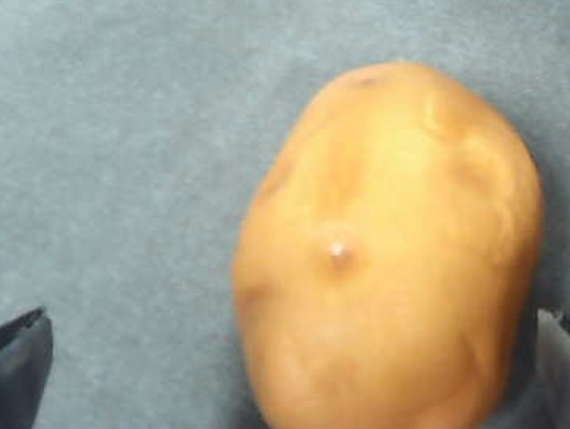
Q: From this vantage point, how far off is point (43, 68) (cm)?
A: About 24.1 cm
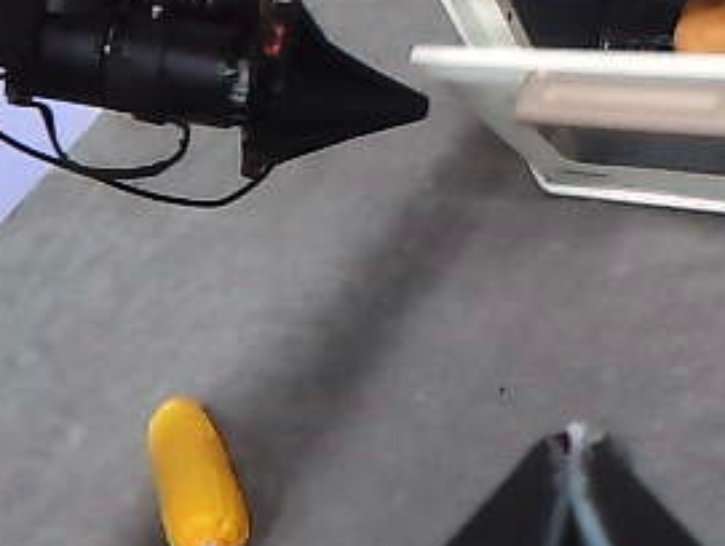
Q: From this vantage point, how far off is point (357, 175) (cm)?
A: About 91.7 cm
